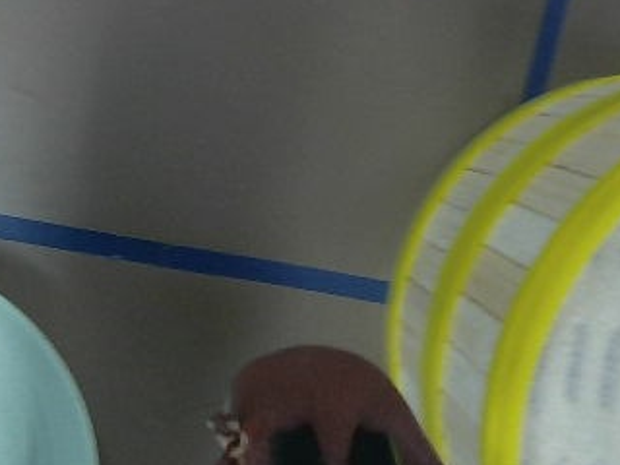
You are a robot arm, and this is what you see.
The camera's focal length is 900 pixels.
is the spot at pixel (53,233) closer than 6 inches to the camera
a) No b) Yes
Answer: a
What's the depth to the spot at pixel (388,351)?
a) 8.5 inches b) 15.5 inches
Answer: b
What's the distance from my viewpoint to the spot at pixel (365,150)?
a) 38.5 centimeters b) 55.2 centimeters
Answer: a
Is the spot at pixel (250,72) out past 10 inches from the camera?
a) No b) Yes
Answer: b
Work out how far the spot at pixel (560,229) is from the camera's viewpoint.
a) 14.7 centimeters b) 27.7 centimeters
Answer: b
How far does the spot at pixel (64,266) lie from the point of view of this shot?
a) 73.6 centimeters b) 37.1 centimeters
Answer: b
